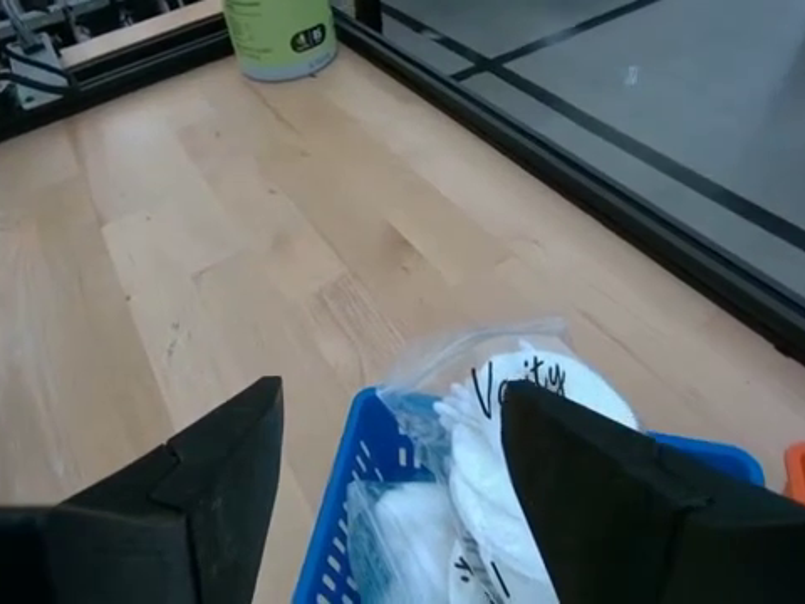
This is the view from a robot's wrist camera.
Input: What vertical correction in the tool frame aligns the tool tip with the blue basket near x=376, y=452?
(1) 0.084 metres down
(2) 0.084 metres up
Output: (1)
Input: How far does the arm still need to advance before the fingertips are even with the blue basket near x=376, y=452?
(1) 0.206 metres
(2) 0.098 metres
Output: (2)
